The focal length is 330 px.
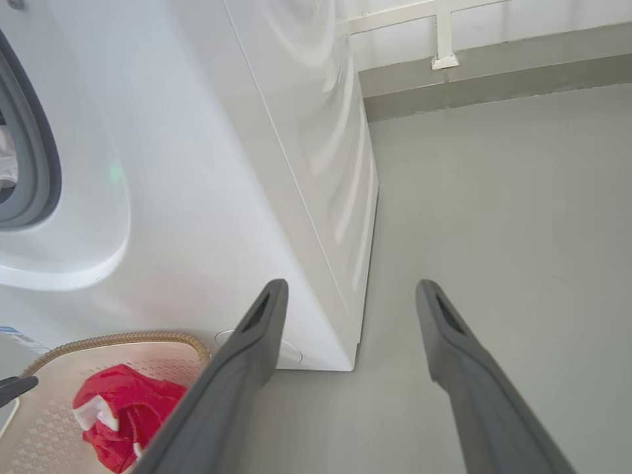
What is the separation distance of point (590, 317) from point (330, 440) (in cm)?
37.1

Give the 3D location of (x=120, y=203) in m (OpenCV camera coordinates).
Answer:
(-0.158, -0.026, 0.274)

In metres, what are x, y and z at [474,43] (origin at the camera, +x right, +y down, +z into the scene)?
(0.499, -0.614, 1.024)

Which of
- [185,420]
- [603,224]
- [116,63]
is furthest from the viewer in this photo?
[603,224]

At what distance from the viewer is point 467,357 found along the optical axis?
7.4 cm

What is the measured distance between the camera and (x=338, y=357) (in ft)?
1.254

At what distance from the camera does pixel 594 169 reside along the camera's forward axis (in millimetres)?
575

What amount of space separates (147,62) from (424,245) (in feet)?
1.595

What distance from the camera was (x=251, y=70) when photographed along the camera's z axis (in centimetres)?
22.5

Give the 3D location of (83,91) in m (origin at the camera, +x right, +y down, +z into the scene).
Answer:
(-0.146, -0.091, 0.217)

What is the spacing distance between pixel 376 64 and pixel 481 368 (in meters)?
1.192

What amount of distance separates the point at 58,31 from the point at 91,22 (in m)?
0.042

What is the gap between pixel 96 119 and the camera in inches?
8.86

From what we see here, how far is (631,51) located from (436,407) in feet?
3.236

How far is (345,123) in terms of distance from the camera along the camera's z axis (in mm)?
472

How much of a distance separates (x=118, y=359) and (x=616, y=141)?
96.3 cm

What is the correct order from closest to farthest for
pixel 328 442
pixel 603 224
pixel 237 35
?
pixel 237 35 → pixel 328 442 → pixel 603 224

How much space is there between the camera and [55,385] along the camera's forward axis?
1.430 feet

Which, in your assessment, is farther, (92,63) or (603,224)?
(603,224)

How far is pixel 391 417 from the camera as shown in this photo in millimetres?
373

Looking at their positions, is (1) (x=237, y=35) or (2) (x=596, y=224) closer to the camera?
(1) (x=237, y=35)

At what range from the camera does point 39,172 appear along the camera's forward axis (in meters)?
0.279

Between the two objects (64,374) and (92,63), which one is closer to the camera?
(92,63)
